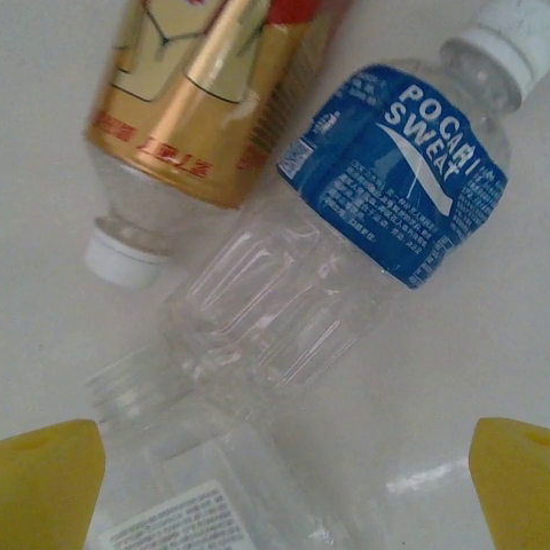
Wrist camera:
**Question:** Spin the picture a full turn in its own plane. Which side of the white label located at column 182, row 525 is the white-capped bottle located at column 370, row 218 on then, left or right?
**Answer:** right

**Question:** If a vertical line swept across the image from left to right, which would it hit last: the white label located at column 182, row 525 or the white-capped bottle located at column 370, row 218?
**Answer:** the white-capped bottle

